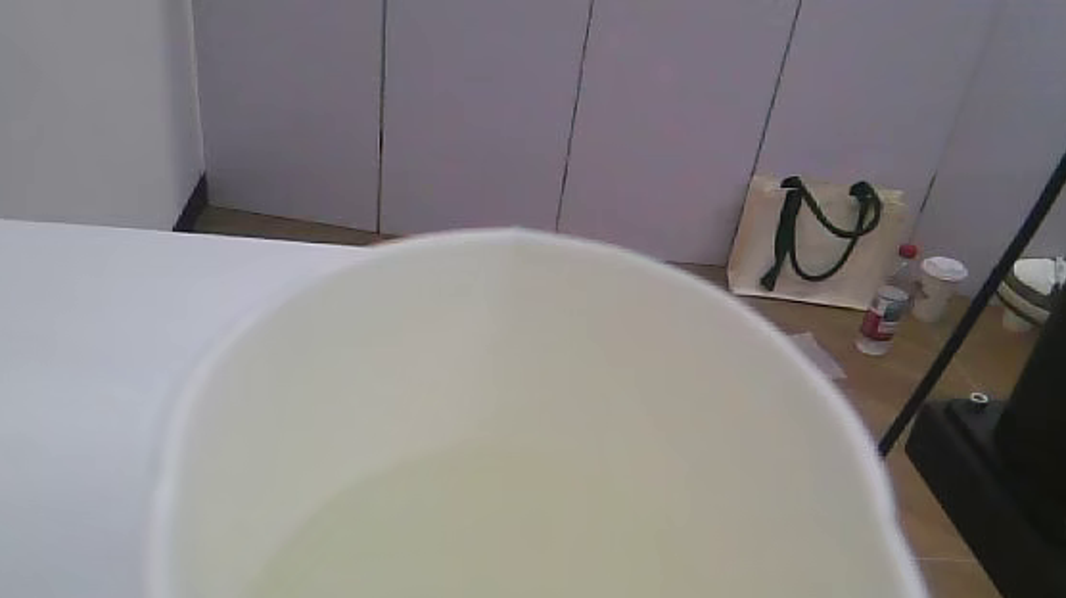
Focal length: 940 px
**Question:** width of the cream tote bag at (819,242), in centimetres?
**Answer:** My estimate is 35.8 cm.

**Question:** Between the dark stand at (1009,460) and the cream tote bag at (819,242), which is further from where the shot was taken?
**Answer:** The more distant is the cream tote bag.

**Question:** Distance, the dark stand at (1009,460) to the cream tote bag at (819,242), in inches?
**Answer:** Roughly 78.4 in in a straight line.

